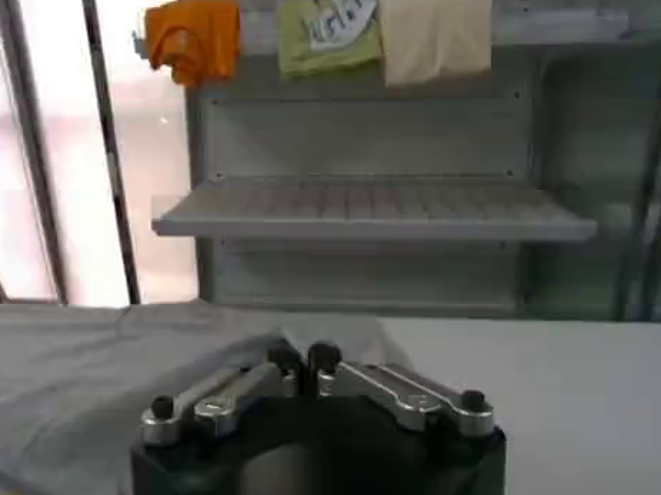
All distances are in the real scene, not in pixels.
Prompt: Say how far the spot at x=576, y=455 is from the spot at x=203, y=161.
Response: 1203 millimeters

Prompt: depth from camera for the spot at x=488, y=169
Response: 1275 millimeters

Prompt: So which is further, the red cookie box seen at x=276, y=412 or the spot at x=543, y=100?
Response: no red cookie box in this image

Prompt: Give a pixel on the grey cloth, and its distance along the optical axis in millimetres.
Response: x=0, y=385, 351 millimeters

